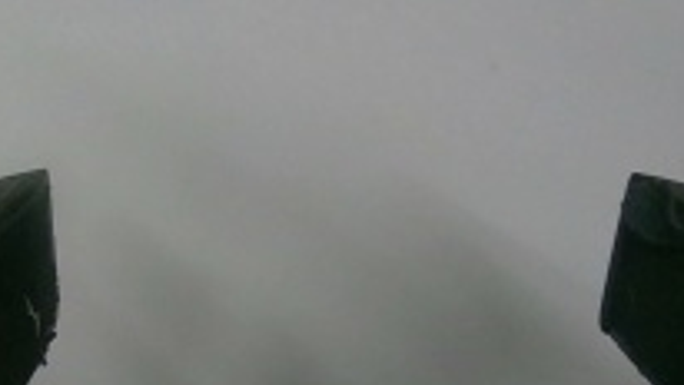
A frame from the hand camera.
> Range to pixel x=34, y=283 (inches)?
3.2
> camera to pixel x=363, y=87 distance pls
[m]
0.192
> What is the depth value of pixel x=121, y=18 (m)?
0.195
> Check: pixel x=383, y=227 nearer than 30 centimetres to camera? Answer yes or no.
Yes.
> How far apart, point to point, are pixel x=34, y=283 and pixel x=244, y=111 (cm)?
10.8
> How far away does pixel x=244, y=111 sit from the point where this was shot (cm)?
18.4
